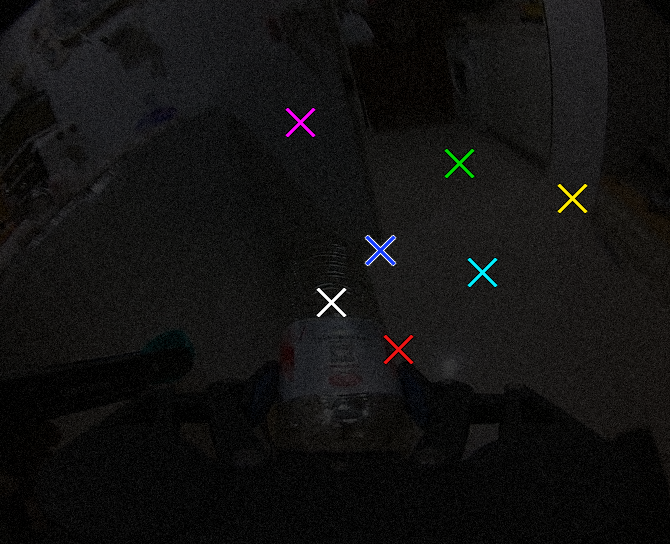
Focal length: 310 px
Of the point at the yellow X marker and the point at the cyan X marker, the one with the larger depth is the point at the yellow X marker.
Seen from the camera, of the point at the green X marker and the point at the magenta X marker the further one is the point at the green X marker.
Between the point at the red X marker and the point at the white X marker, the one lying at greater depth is the point at the red X marker.
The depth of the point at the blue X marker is 129 cm.
